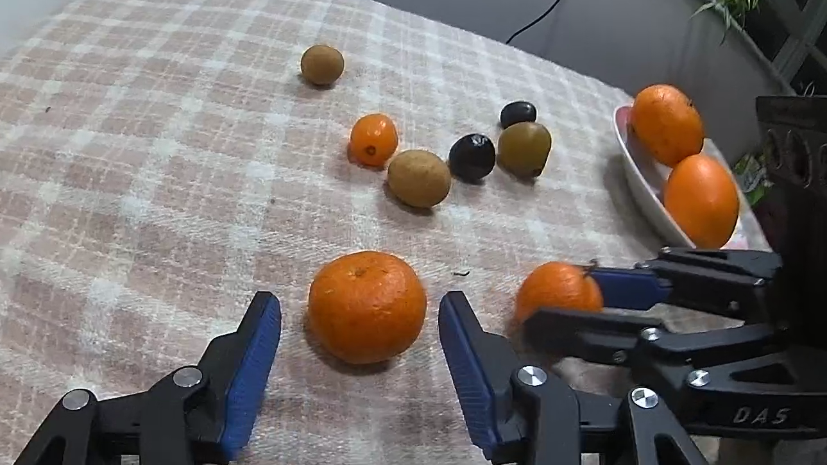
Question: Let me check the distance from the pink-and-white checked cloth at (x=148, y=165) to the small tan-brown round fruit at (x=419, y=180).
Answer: Around 4.8 inches.

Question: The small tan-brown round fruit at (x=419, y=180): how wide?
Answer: Around 1.1 inches.

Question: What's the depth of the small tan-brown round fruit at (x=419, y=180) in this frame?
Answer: Around 6.8 inches.

